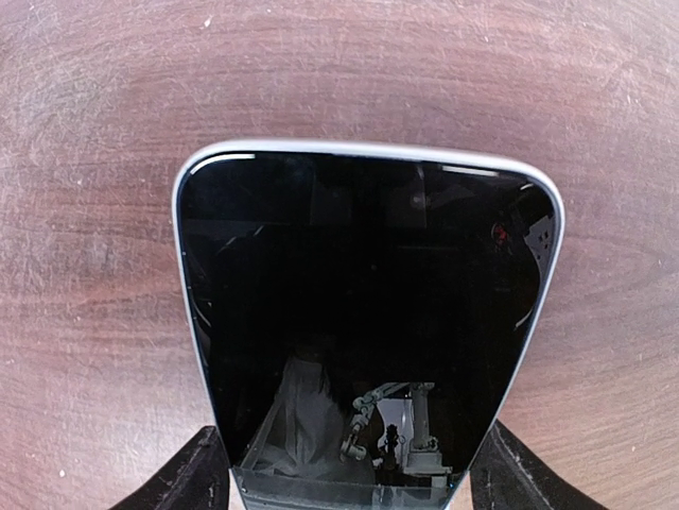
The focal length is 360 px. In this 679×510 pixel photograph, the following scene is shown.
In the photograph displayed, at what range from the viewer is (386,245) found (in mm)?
73

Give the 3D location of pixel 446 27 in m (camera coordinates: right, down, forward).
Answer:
(0.057, -0.126, 0.169)

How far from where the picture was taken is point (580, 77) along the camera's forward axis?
0.169 m

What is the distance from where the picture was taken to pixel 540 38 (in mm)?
172

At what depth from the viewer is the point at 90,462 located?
131 millimetres

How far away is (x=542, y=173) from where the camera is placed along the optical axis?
158 mm

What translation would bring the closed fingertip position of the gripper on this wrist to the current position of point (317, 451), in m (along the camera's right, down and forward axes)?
(-0.009, 0.003, 0.001)

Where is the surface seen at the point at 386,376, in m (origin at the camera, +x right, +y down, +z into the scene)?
(0.010, 0.030, 0.085)

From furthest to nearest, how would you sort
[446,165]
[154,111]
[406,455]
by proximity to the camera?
1. [154,111]
2. [406,455]
3. [446,165]

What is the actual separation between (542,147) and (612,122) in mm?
65

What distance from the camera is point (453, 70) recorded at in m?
0.165

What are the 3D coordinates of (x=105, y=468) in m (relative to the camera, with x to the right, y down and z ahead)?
(-0.121, 0.109, 0.132)

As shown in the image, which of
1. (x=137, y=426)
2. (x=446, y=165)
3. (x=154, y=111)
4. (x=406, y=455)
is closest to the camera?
(x=446, y=165)

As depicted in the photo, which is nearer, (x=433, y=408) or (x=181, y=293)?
(x=433, y=408)

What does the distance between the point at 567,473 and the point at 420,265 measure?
162mm

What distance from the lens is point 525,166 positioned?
158 millimetres

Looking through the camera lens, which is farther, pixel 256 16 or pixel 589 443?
pixel 256 16

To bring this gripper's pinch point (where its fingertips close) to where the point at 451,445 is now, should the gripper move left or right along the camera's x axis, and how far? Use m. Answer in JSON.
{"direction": "right", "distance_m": 0.029}

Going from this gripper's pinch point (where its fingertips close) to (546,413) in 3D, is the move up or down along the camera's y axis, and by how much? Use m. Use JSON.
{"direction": "down", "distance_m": 0.023}

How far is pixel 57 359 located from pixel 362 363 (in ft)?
0.538

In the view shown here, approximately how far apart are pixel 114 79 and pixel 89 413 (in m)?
0.181

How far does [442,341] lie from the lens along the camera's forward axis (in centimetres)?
8.1

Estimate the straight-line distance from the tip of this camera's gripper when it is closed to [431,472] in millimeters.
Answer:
28

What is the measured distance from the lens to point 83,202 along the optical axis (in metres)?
0.150

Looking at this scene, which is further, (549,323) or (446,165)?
(549,323)

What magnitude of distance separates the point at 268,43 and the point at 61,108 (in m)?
0.133

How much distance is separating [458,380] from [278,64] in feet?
0.531
